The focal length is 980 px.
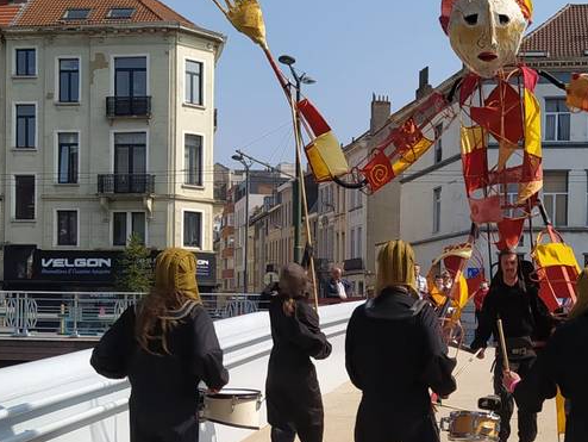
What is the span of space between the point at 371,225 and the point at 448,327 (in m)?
43.1

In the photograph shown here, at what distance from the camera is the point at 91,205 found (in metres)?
39.6

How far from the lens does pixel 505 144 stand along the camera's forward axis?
22.5ft

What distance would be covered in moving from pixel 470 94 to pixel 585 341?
10.4ft

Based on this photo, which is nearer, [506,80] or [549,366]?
[549,366]

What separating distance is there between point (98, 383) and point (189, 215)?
114ft

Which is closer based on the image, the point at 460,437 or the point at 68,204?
the point at 460,437

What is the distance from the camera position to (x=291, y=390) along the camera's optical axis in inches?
258

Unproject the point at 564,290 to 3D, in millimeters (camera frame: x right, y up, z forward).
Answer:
(1851, -466, 6562)

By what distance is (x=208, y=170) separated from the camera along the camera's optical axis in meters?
40.1

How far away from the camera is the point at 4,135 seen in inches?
1586

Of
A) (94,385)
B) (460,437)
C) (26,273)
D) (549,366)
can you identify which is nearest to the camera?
(549,366)

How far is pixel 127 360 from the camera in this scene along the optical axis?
461 centimetres

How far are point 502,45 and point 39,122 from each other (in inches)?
1388

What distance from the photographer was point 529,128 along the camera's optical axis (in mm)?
6813

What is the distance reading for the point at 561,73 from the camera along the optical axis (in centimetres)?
3520

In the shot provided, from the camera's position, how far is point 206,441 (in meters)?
7.71

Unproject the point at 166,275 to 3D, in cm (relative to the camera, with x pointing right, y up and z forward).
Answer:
(-58, -25, 455)

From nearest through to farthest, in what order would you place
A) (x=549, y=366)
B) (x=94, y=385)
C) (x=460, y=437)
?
(x=549, y=366), (x=94, y=385), (x=460, y=437)

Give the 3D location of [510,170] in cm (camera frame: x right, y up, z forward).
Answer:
(151, 35, 681)

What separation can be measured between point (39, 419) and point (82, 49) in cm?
3659

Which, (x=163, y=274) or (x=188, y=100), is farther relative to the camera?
(x=188, y=100)

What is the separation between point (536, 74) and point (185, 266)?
3.79 metres
